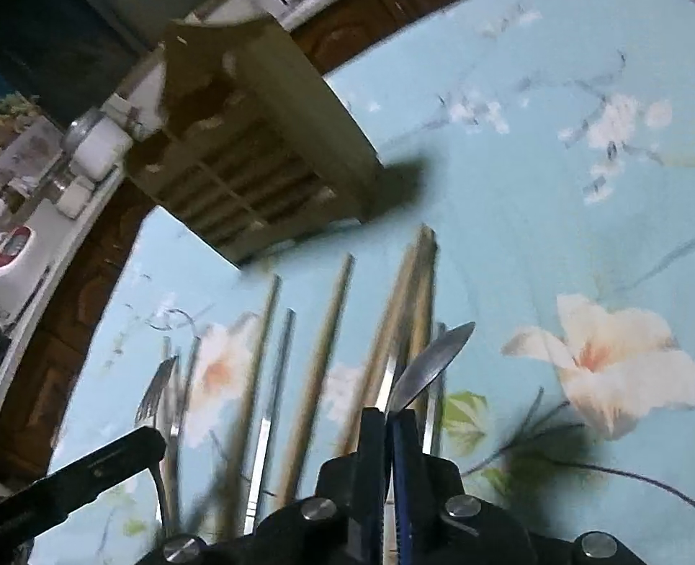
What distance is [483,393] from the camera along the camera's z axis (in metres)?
0.165

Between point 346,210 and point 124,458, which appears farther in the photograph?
point 346,210

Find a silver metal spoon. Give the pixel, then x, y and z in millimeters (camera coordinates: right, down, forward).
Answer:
[431, 362], at (23, 22, 118)

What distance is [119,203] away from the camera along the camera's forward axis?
1.421m

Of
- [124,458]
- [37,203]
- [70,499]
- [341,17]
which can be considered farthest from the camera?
[37,203]

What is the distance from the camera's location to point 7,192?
1523mm

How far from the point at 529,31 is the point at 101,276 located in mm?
1340

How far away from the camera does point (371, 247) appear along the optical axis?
268 mm

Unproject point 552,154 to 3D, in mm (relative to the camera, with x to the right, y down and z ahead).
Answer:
(111, -72, 218)

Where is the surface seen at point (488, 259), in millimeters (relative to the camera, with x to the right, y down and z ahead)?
(67, -12, 205)

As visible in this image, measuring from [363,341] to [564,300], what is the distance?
10.2 cm

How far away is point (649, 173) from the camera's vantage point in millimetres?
170

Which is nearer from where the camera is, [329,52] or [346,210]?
[346,210]

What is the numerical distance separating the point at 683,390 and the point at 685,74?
7.87 inches

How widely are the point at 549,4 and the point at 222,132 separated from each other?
13.30 inches

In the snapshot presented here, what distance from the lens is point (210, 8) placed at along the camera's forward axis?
1.542m

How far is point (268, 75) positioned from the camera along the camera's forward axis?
0.236m

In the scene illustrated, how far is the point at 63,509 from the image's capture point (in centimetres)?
13.6
